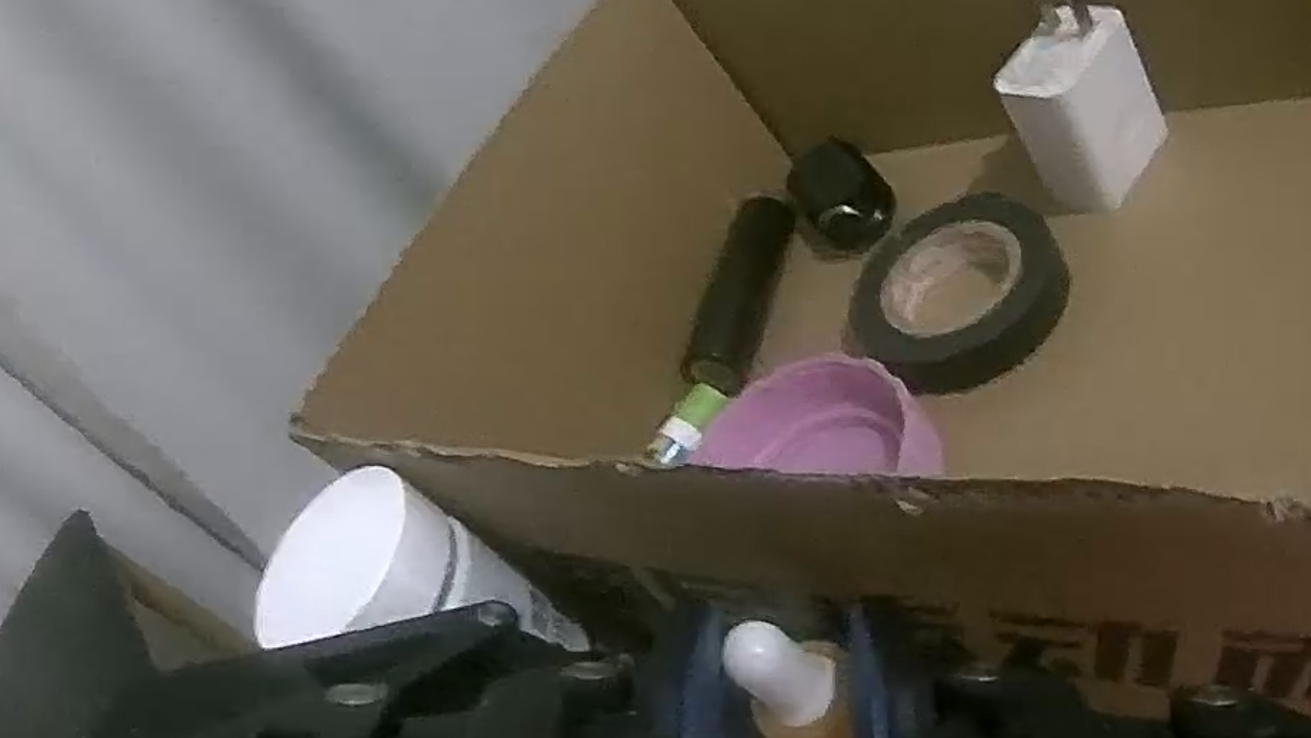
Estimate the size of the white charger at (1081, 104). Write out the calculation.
Actual size ≈ 6.3 cm
Edges: (1040, 8), (1124, 201)
Size in pixels = √((1124 − 1040)² + (201 − 8)²) = 210 px
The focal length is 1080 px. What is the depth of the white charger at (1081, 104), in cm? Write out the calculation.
Depth = focal length × actual size / size in pixels = 1080 × 6.3 / 210 = 32.4 cm
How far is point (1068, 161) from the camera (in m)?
0.307
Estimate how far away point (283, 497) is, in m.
1.136
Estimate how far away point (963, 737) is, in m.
0.092
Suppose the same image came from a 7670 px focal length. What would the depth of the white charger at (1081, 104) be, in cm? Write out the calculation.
Depth = focal length × actual size / size in pixels = 7670 × 6.3 / 210 = 230.1 cm
